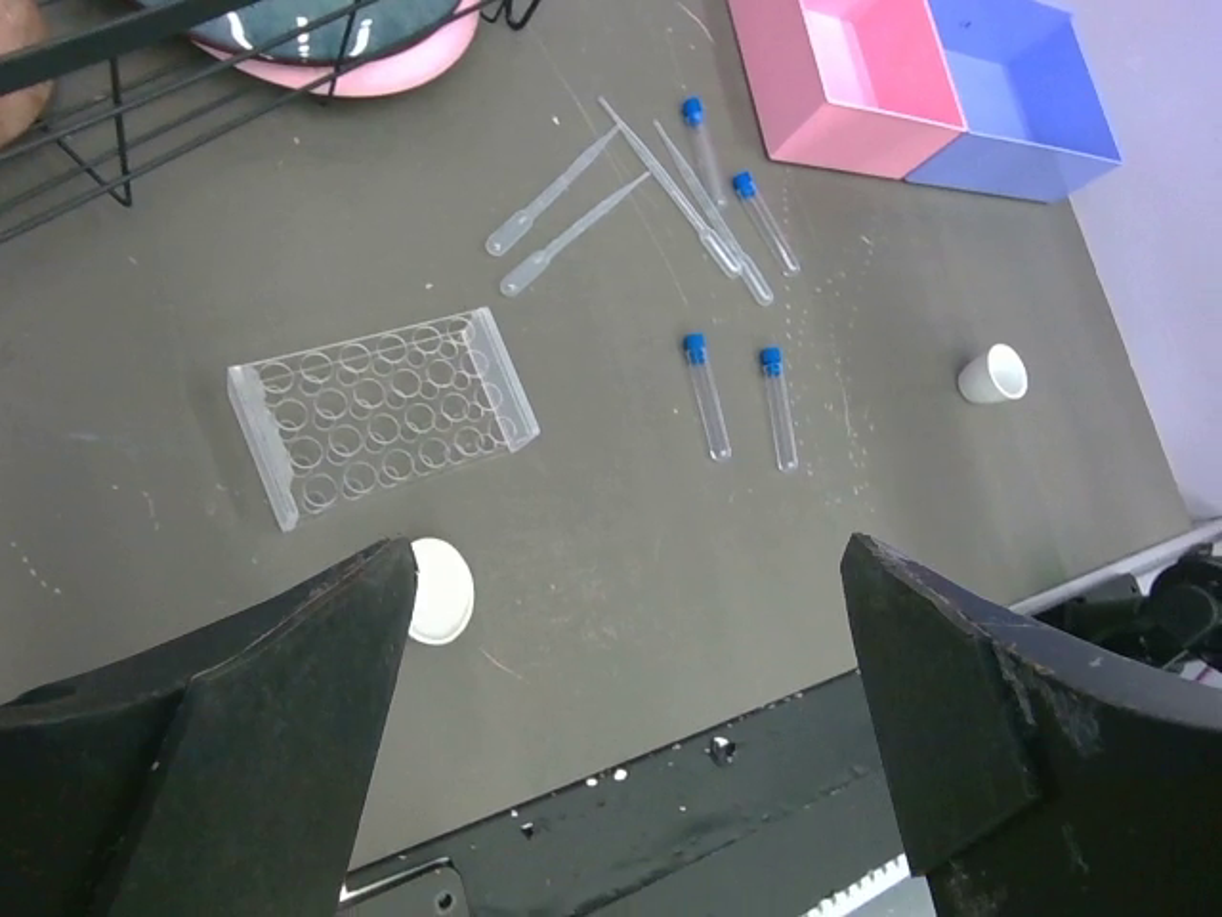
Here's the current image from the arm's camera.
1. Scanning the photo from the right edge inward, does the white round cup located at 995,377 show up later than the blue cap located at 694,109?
no
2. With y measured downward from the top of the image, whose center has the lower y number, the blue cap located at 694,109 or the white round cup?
the blue cap
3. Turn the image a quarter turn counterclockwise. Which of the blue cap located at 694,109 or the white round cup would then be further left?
the blue cap
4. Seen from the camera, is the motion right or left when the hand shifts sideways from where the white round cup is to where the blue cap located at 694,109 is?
left
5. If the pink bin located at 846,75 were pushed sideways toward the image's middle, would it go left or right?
left
